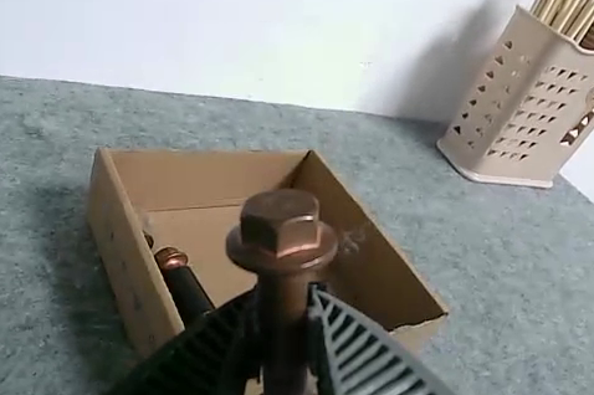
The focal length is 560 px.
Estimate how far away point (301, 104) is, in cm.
57.5
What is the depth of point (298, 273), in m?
0.110
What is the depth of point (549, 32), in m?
0.524
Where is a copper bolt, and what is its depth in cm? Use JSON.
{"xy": [281, 237], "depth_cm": 10.6}
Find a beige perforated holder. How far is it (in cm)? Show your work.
Location: (539, 97)
Edges: (495, 182), (576, 45)
Size in pixels = sqrt((576 - 495)^2 + (182 - 45)^2) = 159 px
Actual size: about 15.8 cm
Distance from the camera = focal length * actual size / size in pixels = 560 * 15.8 / 159 = 55.6 cm
